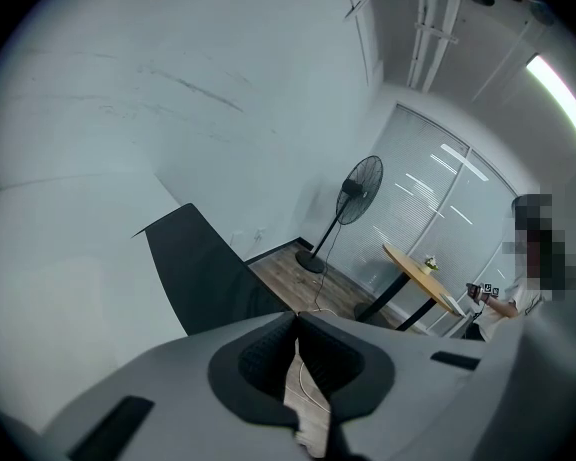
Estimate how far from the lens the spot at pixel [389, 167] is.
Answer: Looks like 1.59 metres.
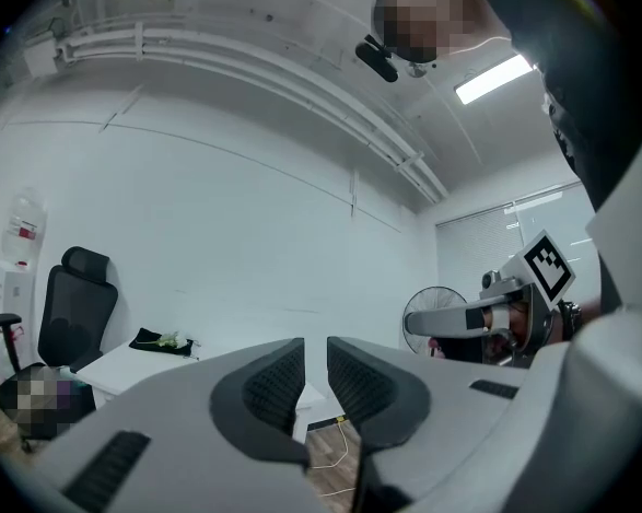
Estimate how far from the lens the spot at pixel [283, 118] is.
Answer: Looks like 1.44 metres.
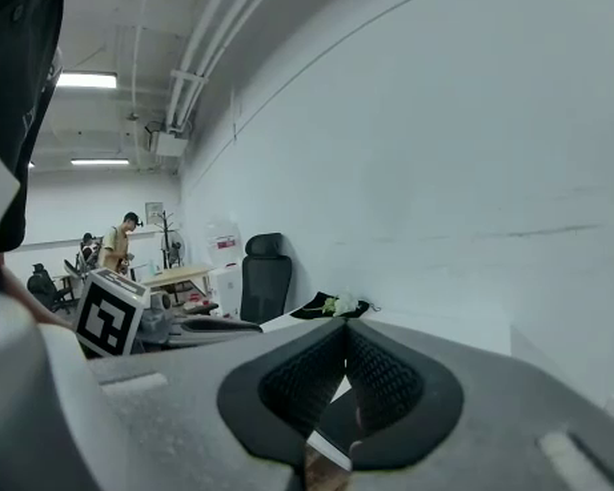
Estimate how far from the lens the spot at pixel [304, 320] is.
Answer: Looks like 0.90 metres.
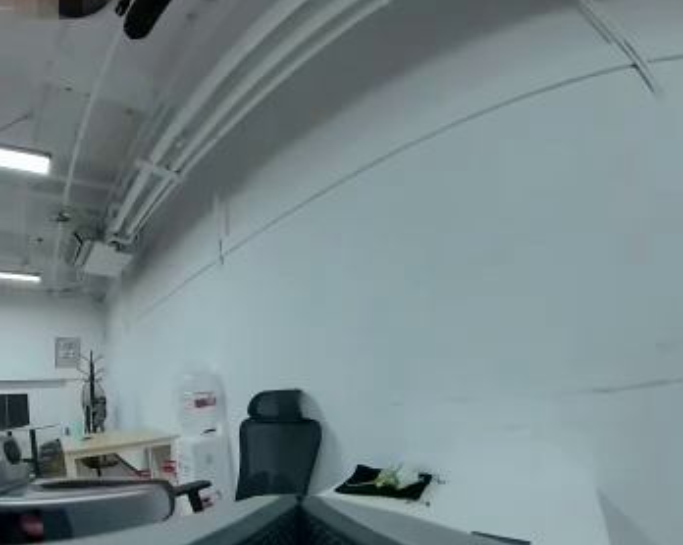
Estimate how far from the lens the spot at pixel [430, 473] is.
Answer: Looks like 0.95 metres.
